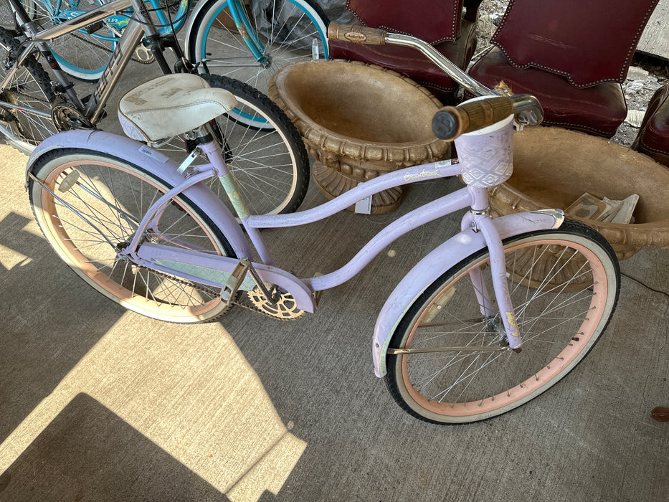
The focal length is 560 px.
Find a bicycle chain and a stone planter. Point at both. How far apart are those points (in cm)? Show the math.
Bicycle chain: at (210, 292), depth: about 178.7 cm
Stone planter: at (358, 122), depth: about 219.4 cm
Offset in the image plane: about 80.0 cm
Depth offset = 219.4 - 178.7 = 40.7 cm
Total distance = sqrt(offset in the image plane^2 + depth offset^2) = sqrt(80.0^2 + 40.7^2) = 89.8 cm
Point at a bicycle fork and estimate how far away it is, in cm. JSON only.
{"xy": [496, 275], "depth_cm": 131.7}
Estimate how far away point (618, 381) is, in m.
1.80
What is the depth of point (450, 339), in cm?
187.1
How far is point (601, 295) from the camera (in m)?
1.49
